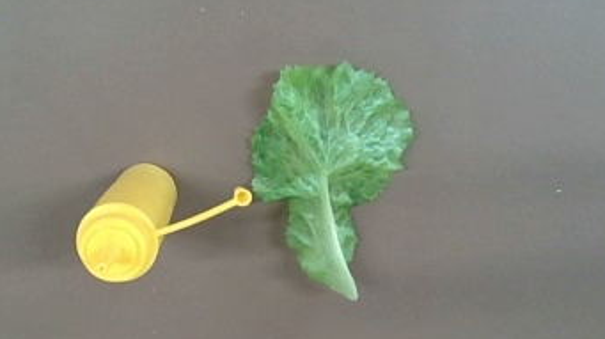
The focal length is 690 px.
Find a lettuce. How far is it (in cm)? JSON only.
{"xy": [332, 137], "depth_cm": 49.7}
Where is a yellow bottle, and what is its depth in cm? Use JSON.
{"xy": [123, 229], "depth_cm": 37.9}
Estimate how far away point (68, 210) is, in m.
0.532
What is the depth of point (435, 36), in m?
0.496
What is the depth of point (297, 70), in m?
0.492
